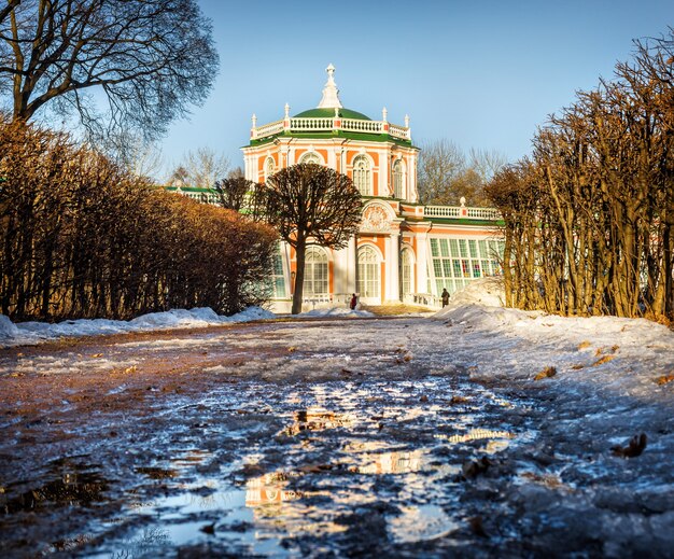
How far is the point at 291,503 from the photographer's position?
288 cm

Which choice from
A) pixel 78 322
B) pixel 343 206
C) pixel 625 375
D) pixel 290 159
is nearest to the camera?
pixel 625 375

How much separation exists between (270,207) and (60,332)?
21944 millimetres

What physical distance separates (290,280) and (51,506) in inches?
1755

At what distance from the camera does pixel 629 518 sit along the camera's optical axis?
244cm

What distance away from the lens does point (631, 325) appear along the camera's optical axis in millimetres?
8938

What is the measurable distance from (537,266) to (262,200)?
20073 millimetres

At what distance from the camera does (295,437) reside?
4227 millimetres

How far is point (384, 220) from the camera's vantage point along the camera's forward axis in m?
49.1

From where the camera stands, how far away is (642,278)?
46.6 ft

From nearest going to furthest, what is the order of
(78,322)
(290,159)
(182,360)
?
(182,360)
(78,322)
(290,159)

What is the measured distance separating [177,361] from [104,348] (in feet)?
8.28

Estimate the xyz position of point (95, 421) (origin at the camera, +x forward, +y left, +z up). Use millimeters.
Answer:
(4844, 1532, -901)

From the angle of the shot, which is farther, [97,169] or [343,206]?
[343,206]

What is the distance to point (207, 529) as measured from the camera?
254cm

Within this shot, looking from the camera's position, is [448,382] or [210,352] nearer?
[448,382]

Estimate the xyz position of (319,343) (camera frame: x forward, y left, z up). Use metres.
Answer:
(12.66, 0.29, -1.05)

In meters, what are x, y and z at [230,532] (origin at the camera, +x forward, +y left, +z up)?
(2.52, 0.35, -0.83)

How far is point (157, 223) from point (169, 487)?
16158 mm

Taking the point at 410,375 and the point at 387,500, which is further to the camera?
the point at 410,375

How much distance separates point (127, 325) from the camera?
54.3 feet

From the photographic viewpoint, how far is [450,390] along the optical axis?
640 centimetres

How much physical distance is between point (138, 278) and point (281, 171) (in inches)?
724
